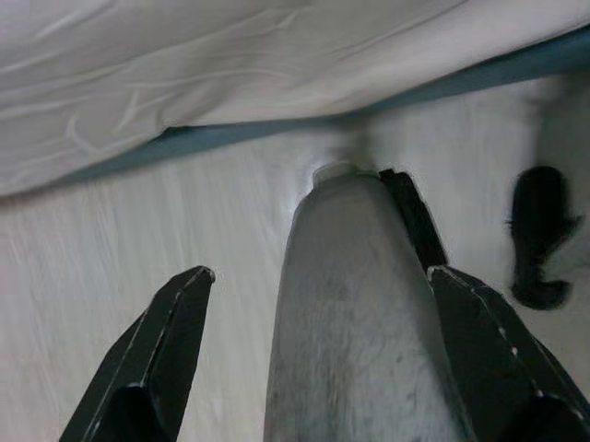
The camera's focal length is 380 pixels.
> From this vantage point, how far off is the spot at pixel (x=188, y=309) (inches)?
The camera is 3.6 in from the spot at pixel (x=188, y=309).
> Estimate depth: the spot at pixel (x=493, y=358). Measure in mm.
Close to 78 mm.
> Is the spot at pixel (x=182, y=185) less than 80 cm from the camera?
yes
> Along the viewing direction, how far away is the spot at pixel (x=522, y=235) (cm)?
Its depth is about 50.5 cm.
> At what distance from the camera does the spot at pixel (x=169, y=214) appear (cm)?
Maybe 60.9 cm.
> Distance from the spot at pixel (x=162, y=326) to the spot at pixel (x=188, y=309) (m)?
Roughly 0.012 m in a straight line.
